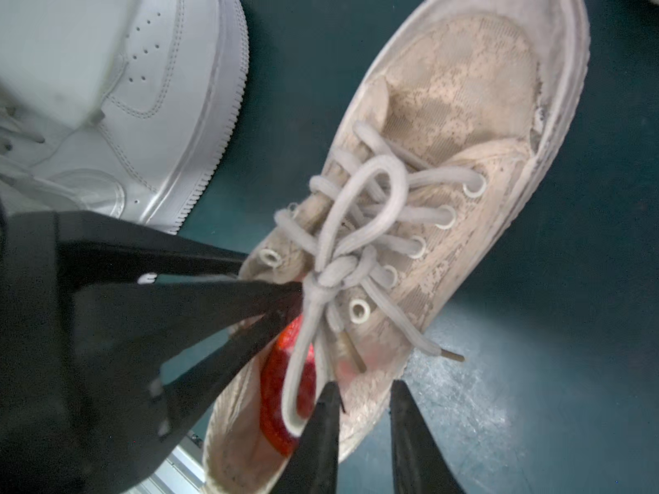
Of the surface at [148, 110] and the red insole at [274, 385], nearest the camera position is the red insole at [274, 385].
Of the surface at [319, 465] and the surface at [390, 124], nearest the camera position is the surface at [319, 465].
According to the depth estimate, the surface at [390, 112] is 134 millimeters from the camera.
